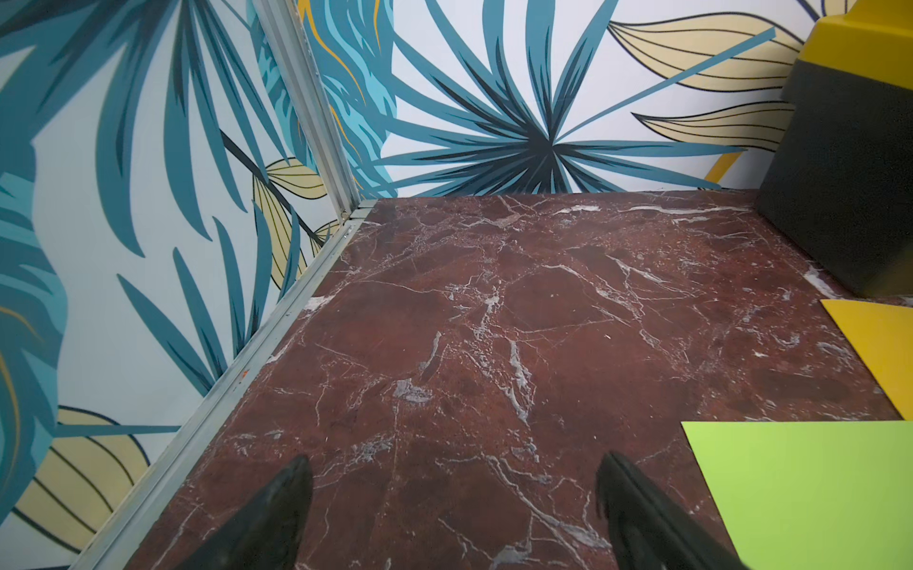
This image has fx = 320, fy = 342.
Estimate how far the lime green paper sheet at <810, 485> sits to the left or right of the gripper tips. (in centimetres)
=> 19.3cm to the right
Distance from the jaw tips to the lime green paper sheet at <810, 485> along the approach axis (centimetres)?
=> around 4.6cm
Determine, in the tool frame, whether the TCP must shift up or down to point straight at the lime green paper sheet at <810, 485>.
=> down
